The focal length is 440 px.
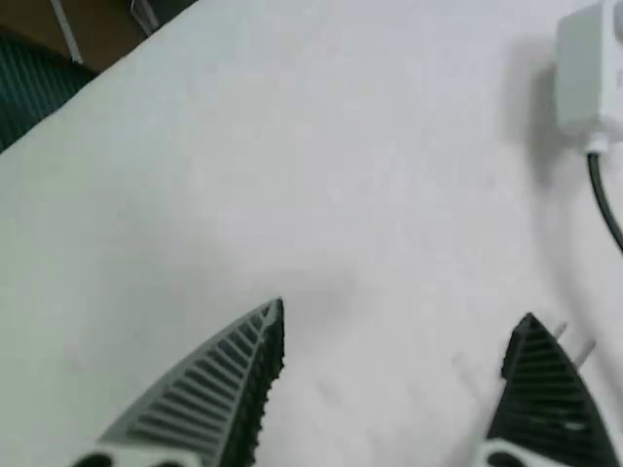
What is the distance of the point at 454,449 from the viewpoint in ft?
0.64

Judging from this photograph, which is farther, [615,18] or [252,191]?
[252,191]

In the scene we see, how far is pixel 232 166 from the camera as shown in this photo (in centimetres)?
23.9

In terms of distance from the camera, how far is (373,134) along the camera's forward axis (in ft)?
0.70

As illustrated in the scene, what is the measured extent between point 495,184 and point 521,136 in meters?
0.02

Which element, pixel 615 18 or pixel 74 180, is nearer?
pixel 615 18

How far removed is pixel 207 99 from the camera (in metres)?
0.25

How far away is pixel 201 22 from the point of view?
25.1cm

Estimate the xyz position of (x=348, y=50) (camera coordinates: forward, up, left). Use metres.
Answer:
(0.221, 0.093, -0.019)

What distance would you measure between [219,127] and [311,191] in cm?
6.6

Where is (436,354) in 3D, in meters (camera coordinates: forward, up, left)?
(0.200, -0.054, -0.057)

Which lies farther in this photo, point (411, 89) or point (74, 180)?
point (74, 180)

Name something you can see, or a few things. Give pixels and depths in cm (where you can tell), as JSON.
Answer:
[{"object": "bare white table", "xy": [292, 147], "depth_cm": 22.8}, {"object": "white cord-end block", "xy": [587, 73]}, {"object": "black lead", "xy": [605, 200], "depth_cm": 17.3}]

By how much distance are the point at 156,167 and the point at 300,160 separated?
89mm

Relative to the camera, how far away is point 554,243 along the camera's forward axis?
18.6cm

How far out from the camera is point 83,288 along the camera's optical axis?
0.27 meters

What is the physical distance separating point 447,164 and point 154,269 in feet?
0.55

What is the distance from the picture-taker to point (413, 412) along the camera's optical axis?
20.2 centimetres
